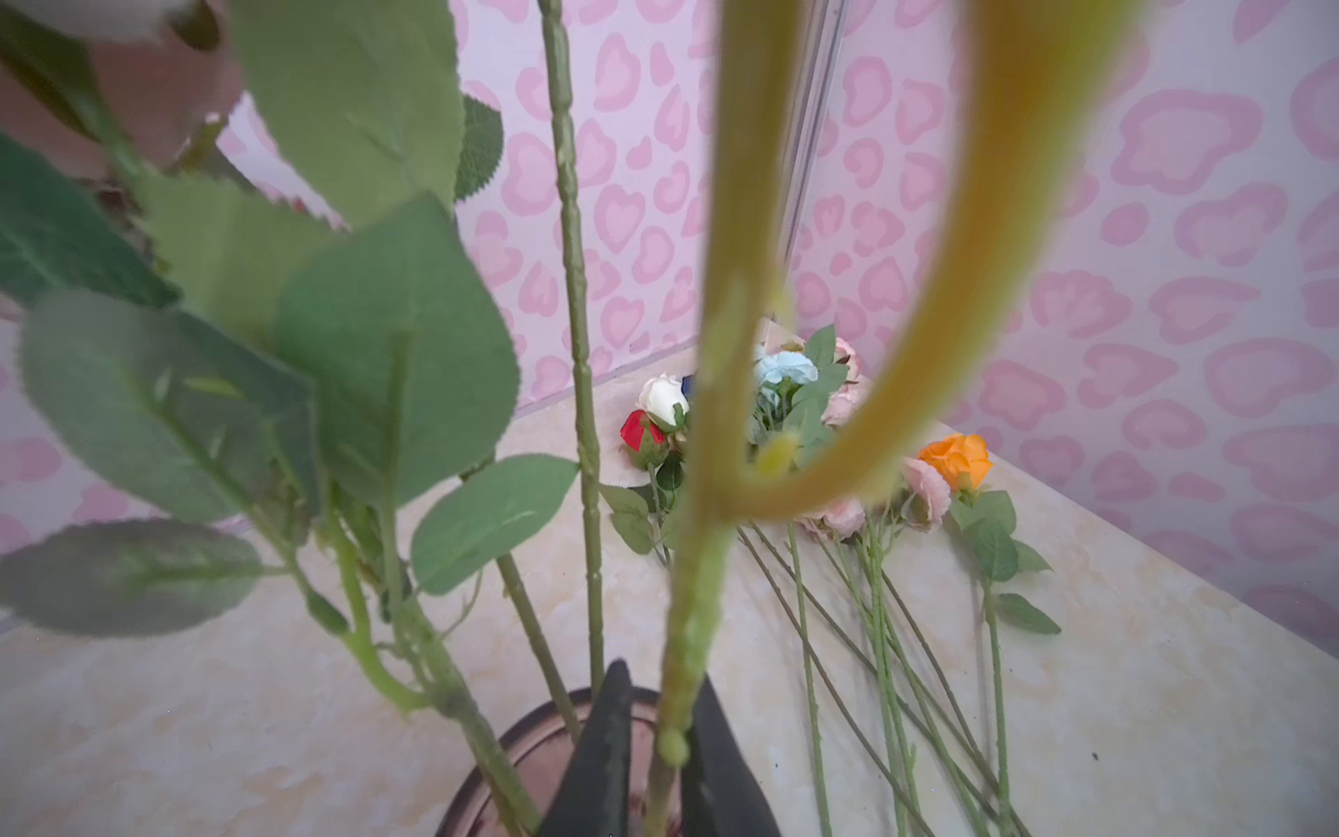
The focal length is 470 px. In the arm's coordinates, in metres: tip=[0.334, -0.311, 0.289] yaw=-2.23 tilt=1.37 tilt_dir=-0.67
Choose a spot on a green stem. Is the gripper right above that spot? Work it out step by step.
Green stem: at (820, 782)
Going straight down, the gripper lands at: (647, 689)
Error right in the picture: about 0.130 m
Error up in the picture: about 0.063 m (measured in the arm's xy plane; from this camera angle, the point appears below the landing spot)
Picture right, in the arm's axes = (cos(yaw), sin(yaw)) = (cos(-2.23), sin(-2.23)) = (-0.612, -0.790)
Picture up, in the arm's axes = (-sin(yaw), cos(yaw)) = (0.790, -0.612)
Move = error right * picture right + error up * picture up = 0.130 * (-0.612, -0.790) + 0.063 * (0.790, -0.612) = (-0.030, -0.141) m
New position = tip + move = (0.334, -0.311) + (-0.030, -0.141) = (0.304, -0.452) m
Distance to move = sqrt((-0.030)^2 + (-0.141)^2) = 0.144 m
Lined up (within 0.02 m)? 0.144 >= 0.02, so no
